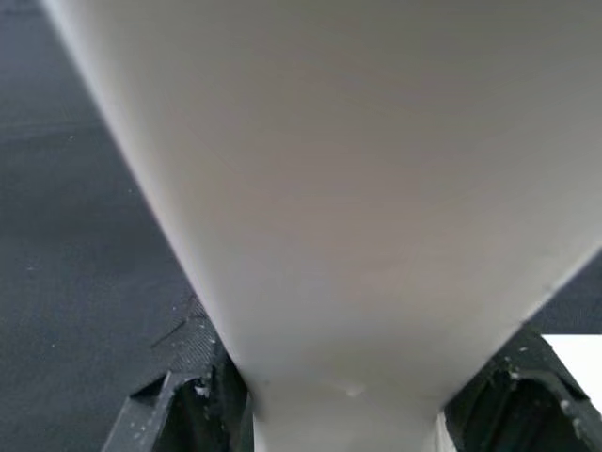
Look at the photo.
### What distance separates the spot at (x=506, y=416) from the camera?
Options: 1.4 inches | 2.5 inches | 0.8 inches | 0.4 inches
2.5 inches

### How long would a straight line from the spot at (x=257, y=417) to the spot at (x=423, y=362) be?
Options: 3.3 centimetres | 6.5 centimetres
3.3 centimetres

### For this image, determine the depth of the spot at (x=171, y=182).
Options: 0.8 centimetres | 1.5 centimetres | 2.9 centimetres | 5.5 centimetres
5.5 centimetres

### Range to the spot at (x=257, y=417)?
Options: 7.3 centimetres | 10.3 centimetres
7.3 centimetres

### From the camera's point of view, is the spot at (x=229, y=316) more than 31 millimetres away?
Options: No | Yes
Yes

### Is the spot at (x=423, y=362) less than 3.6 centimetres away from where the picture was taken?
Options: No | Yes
No

